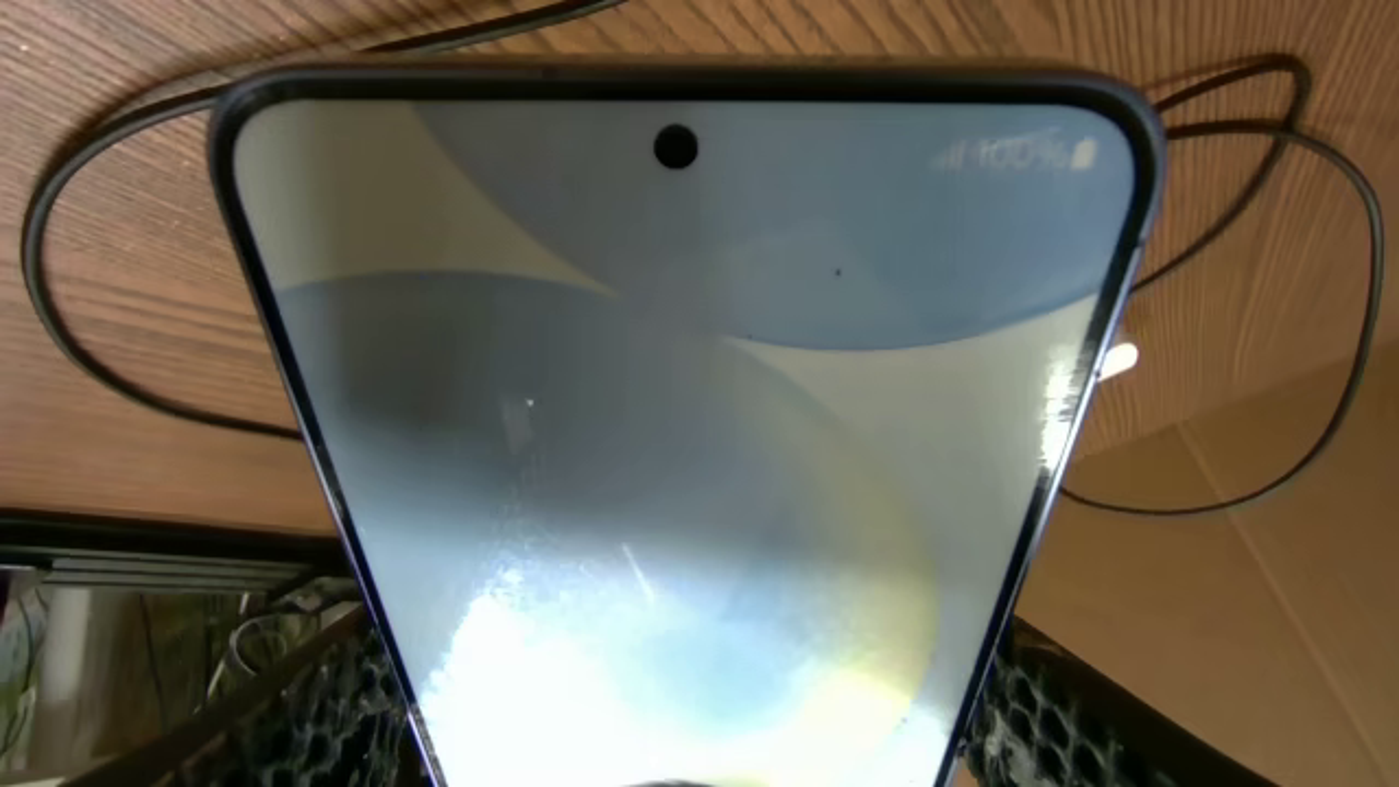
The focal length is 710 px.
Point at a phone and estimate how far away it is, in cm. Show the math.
Pixel: (687, 307)
Endpoints: (302, 425), (1076, 425)
Apparent size = 1076 − 302 = 774 px
Physical size ≈ 7.6 cm
Distance = focal length × physical size ÷ apparent size = 710 × 7.6 ÷ 774 = 7.0 cm
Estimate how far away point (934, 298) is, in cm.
6.2
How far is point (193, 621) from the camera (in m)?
1.273
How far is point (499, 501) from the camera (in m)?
0.075
